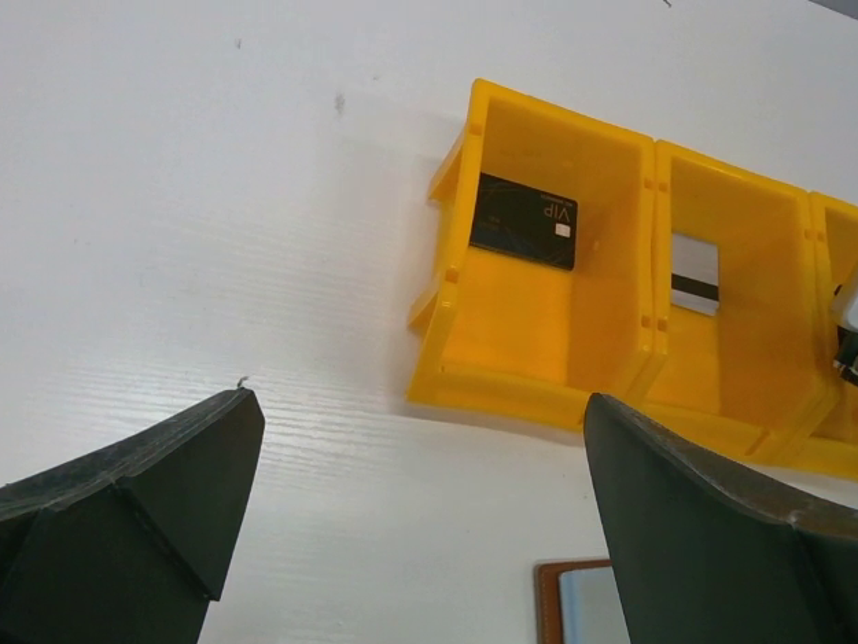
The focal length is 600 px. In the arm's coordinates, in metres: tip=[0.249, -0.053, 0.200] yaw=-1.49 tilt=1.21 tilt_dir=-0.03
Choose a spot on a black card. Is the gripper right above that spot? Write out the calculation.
Black card: pixel (526, 219)
Where the gripper would land: (332, 466)
Gap right in the picture ≈ 0.119 m
Gap up in the picture ≈ 0.168 m
Picture right, in the arm's axes = (cos(yaw), sin(yaw)) = (cos(-1.49), sin(-1.49)) = (0.081, -0.997)
Picture up, in the arm's axes = (-sin(yaw), cos(yaw)) = (0.997, 0.081)
Move = gap right × picture right + gap up × picture up = 0.119 × (0.081, -0.997) + 0.168 × (0.997, 0.081) = (0.177, -0.105) m
Target = tip + move = (0.249, -0.053) + (0.177, -0.105) = (0.426, -0.158) m
Distance to move = √(0.177² + (-0.105)²) = 0.206 m
Lined up (within 0.02 m)? 0.206 ≥ 0.02, so no
